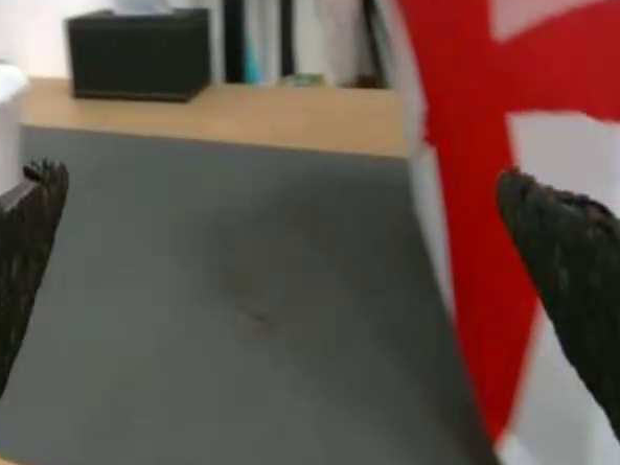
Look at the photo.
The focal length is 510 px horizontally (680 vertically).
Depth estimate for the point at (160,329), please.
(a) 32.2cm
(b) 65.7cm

a

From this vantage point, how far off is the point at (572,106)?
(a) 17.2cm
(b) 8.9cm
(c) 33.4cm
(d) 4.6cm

a

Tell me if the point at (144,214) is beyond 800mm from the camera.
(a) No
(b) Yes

a

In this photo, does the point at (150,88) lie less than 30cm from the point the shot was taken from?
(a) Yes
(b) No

b

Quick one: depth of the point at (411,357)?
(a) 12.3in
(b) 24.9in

a

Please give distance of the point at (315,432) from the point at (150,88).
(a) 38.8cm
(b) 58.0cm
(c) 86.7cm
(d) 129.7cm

b

